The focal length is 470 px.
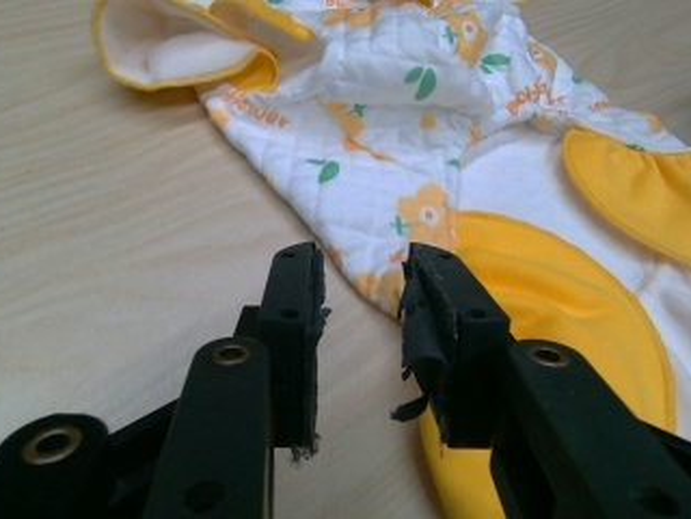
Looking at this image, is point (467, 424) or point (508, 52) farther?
point (508, 52)

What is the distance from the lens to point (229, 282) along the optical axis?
15.9 cm

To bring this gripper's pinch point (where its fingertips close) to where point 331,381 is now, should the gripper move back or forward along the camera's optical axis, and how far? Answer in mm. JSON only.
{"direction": "forward", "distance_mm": 33}

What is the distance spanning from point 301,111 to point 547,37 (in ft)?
0.641

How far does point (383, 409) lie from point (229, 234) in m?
0.081

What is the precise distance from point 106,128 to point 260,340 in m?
0.156

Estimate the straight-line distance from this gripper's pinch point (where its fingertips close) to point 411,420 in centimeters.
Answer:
5.3

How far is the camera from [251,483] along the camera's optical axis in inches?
1.94

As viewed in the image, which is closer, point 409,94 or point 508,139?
point 409,94

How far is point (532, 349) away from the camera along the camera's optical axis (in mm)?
74

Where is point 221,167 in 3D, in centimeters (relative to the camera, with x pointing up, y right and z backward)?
(3.7, -5.1, -18.8)

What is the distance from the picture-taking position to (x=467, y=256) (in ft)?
0.569

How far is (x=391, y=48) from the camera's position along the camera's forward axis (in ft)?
0.610

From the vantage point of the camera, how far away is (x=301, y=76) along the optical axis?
20.1cm

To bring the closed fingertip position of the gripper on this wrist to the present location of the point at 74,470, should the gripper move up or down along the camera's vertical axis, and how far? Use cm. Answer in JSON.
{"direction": "down", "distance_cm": 1.7}

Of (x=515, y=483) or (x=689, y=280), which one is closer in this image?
(x=515, y=483)

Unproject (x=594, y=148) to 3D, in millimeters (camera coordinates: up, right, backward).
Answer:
(51, 114, -219)

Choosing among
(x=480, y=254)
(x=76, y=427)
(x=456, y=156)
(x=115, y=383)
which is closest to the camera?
(x=76, y=427)

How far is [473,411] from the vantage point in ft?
0.256

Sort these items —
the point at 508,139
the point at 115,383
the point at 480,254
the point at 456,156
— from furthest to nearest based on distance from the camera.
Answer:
the point at 508,139, the point at 456,156, the point at 480,254, the point at 115,383

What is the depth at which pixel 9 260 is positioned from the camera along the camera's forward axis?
14.8 centimetres

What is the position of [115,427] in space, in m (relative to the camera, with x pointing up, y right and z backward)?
(-0.046, -0.064, -0.126)

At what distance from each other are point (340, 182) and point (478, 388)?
0.117m

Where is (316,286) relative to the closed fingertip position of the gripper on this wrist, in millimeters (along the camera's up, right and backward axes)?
(2, -10, 21)

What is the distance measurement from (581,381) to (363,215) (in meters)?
0.117

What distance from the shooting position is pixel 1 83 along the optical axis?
192 mm

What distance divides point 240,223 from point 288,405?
0.108 meters
